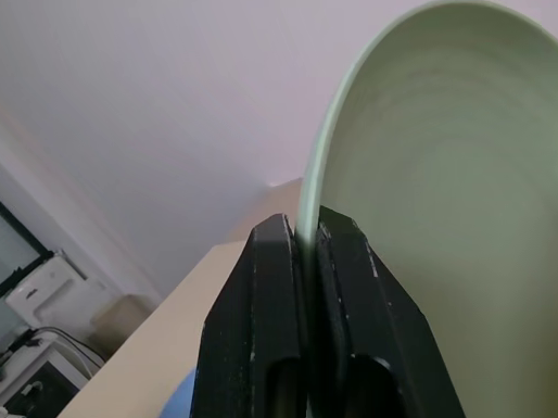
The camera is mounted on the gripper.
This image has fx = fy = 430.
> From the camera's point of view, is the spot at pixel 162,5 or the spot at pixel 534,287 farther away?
I think the spot at pixel 162,5.
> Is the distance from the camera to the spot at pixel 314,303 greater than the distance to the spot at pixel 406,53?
nope
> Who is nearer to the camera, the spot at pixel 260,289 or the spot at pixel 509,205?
It's the spot at pixel 260,289.
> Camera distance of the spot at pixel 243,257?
It's roughly 7.6 centimetres from the lens.
